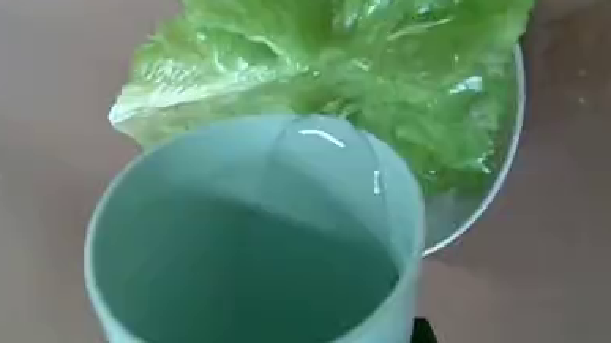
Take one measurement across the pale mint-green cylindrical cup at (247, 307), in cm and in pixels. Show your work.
Real size ≈ 5.7 cm
Opposite edges: (95, 307), (414, 307)
Size in the image = 414 - 95 = 319 px
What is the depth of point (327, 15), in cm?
20.0
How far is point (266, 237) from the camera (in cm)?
15.5
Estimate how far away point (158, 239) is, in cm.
14.1
